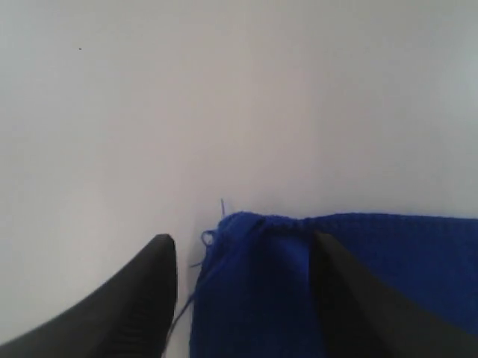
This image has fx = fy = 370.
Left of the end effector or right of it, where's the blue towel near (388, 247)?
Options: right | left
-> right
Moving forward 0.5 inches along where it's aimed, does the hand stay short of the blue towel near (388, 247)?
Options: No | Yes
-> Yes
